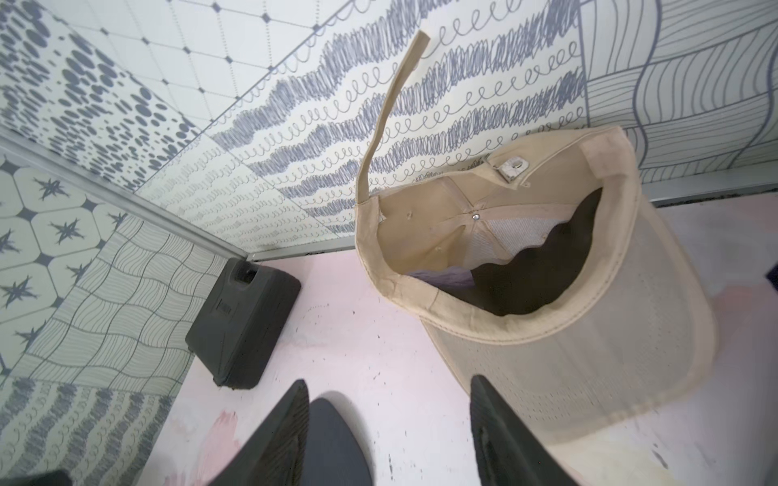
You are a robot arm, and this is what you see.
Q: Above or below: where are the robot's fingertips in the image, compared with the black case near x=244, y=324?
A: below
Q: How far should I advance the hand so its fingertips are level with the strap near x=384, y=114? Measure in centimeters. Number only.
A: 22
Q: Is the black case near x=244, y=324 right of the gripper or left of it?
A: left
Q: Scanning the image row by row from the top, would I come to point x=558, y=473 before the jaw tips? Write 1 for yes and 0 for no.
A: 0
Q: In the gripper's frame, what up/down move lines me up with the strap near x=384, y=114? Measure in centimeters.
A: up by 7
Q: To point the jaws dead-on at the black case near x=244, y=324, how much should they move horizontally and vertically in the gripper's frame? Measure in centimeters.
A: left by 24; down by 23
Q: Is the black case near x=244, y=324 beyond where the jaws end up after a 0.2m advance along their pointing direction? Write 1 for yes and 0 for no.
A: 1
